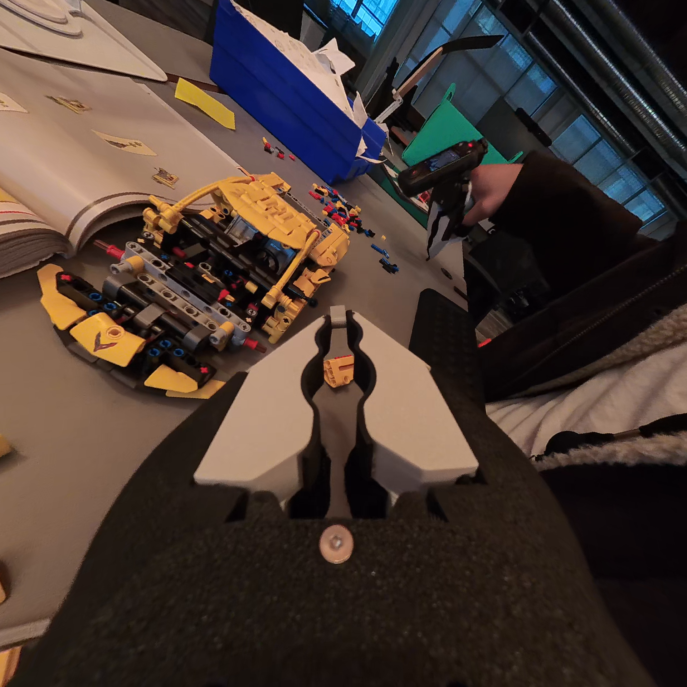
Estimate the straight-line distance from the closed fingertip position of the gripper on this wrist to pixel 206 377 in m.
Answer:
0.084

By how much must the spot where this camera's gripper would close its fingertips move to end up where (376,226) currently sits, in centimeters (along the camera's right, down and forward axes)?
(6.4, -21.0, 39.9)

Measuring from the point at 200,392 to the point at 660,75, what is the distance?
19.972ft

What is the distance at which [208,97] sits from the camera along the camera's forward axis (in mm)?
431

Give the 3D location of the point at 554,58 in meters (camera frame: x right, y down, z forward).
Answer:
(3.303, -4.465, 4.522)

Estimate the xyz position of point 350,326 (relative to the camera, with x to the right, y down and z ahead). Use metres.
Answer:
(0.003, -0.008, 0.129)

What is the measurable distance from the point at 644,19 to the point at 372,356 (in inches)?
237.16

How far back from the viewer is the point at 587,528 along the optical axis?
18.9cm

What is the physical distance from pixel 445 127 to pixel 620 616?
1.494 meters

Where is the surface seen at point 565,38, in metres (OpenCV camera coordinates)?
(3.150, -4.339, 4.095)

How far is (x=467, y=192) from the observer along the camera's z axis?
1.436 feet

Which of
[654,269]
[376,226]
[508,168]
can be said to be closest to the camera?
[654,269]

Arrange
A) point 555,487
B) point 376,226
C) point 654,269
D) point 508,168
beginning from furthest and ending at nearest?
1. point 376,226
2. point 508,168
3. point 654,269
4. point 555,487

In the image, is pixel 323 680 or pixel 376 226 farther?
pixel 376 226

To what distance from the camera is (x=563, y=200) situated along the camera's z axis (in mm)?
398

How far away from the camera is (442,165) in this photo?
1.371 ft

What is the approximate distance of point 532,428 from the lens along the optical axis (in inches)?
11.04

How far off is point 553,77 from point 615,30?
1394 millimetres

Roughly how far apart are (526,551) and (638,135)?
7.219 metres

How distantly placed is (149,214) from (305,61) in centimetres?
53.9

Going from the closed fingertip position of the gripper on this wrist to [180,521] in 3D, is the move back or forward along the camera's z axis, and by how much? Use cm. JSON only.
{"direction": "back", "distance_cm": 9.6}

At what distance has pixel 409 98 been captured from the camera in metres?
3.552

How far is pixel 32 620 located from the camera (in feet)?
0.319

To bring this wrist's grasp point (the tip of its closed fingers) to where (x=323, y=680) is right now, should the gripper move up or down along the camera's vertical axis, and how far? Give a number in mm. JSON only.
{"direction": "down", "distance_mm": 58}

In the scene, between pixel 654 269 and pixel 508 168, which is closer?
pixel 654 269

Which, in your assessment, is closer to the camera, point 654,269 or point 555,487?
point 555,487

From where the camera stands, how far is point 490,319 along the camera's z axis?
3.208 meters
